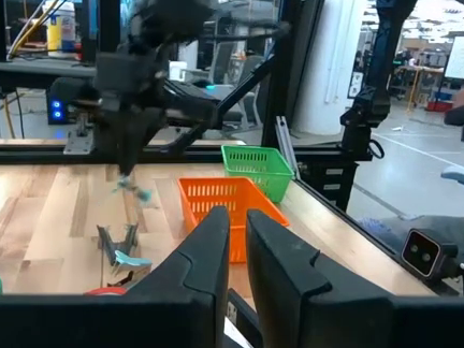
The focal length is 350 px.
- Tell me how far into the scene the orange basket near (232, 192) sits, measured from the camera.
- roughly 53.1cm
